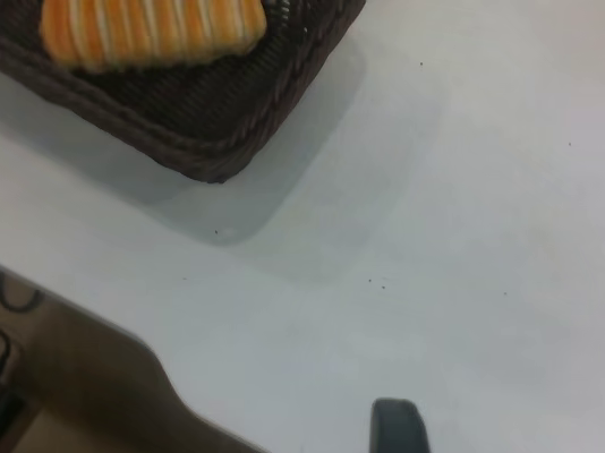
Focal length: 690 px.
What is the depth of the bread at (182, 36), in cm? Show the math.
True size ≈ 14.6 cm
Edge pixels: (41, 36), (263, 36)
Apparent size = 263 − 41 = 222 px
Distance from the camera = focal length × true size / apparent size = 690 × 14.6 / 222 = 45.4 cm
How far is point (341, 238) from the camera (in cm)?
46.1
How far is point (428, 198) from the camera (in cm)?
47.4
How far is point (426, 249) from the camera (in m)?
0.459
